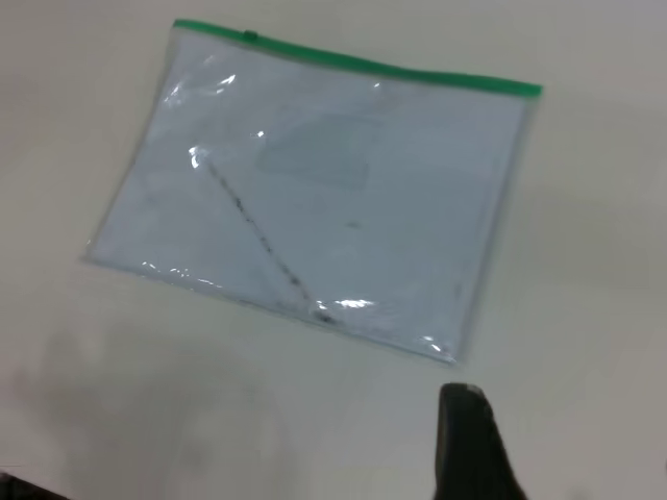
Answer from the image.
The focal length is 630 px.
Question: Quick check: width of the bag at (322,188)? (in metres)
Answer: Best guess: 0.305 m.

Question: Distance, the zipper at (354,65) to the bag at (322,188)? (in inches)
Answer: Close to 4.6 in.

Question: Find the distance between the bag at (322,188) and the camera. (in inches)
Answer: Depth: 19.6 in.

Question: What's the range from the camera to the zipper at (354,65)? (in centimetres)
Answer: Estimated at 53.4 cm.

